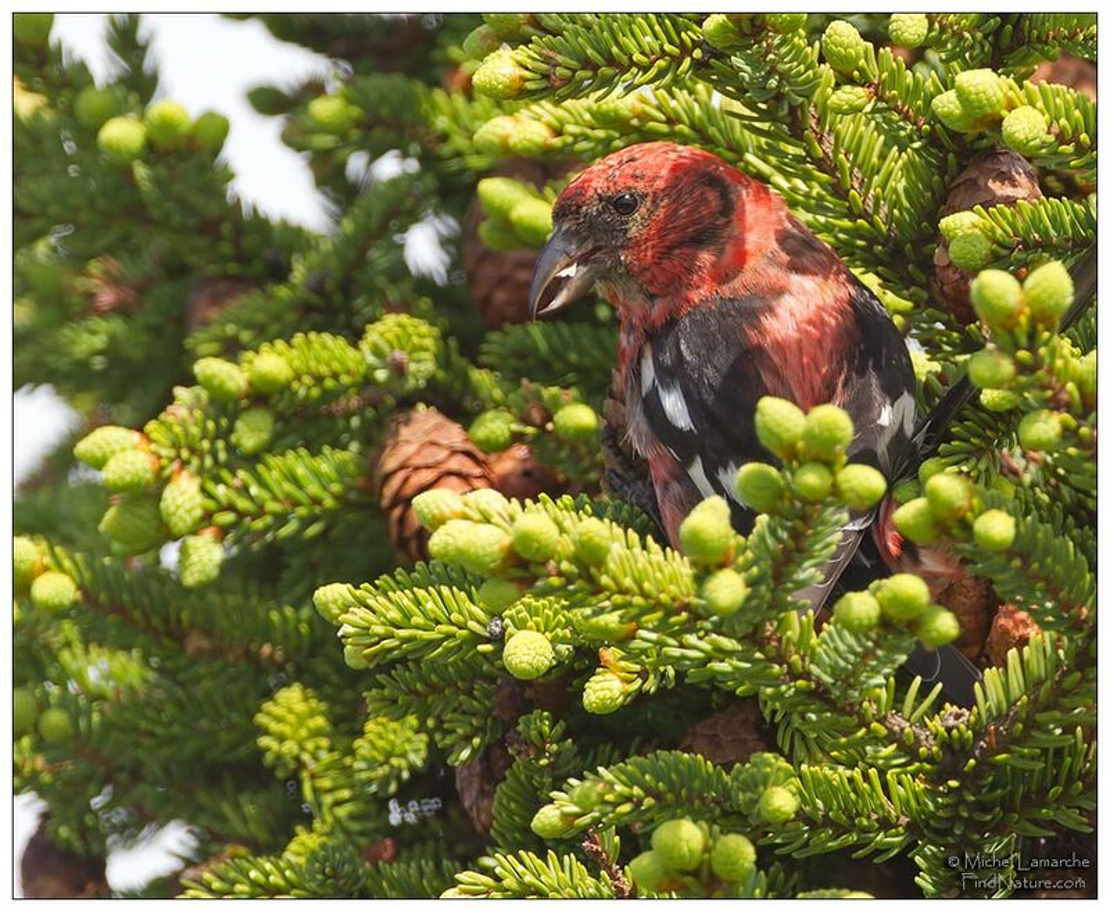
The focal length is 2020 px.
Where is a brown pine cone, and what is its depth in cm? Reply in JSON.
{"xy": [967, 196], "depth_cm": 41.3}
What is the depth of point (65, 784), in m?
0.489
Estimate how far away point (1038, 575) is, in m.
0.336
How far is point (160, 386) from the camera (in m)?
0.558
